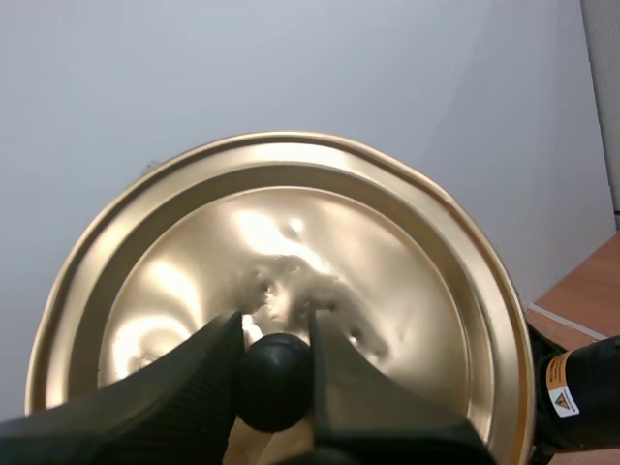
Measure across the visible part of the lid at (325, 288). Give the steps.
Real size ≈ 15.7 cm
Opposite edges: (67, 260), (519, 310)
Size in pixels = √((519 - 67)² + (310 - 260)²) = 455 px
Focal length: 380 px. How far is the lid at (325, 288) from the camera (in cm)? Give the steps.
Distance = focal length × real size / size in pixels = 380 × 15.7 / 455 = 13.1 cm
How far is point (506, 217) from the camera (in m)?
0.618
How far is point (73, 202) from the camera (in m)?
0.354
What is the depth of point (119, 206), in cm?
13.3
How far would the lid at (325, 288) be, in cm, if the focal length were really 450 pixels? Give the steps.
Distance = focal length × real size / size in pixels = 450 × 15.7 / 455 = 15.5 cm
